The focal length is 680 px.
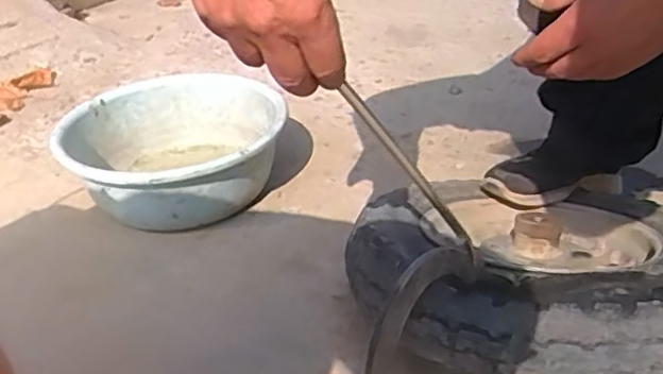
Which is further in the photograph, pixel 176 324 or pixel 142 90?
pixel 142 90

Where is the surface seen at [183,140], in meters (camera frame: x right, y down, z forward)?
(-0.270, -0.084, 1.245)

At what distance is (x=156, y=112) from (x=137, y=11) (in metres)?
0.936

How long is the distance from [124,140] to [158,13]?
909mm

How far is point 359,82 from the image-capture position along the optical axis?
1437 millimetres

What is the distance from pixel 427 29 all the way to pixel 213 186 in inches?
36.68

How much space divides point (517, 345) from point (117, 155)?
2.850 feet

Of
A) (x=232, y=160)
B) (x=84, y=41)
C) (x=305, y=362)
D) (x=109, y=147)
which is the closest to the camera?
(x=305, y=362)

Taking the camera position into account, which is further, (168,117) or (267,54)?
(168,117)

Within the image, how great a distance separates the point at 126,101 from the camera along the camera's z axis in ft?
4.005

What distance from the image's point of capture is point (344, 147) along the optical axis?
4.037 ft

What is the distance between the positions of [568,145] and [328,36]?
563 mm

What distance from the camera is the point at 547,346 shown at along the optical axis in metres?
0.572

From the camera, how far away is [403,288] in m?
0.556

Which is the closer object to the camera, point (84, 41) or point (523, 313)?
point (523, 313)

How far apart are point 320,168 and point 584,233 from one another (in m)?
0.484

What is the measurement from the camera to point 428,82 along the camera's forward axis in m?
1.402

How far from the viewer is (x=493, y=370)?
0.595 m

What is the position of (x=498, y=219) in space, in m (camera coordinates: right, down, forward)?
(0.216, 0.042, 0.882)

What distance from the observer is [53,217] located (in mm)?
1143

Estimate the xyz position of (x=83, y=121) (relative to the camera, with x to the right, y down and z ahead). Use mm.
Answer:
(-416, -109, 1144)

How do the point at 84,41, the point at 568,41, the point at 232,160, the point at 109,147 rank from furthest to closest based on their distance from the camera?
1. the point at 84,41
2. the point at 109,147
3. the point at 232,160
4. the point at 568,41

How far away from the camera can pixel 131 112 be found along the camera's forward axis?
1228mm
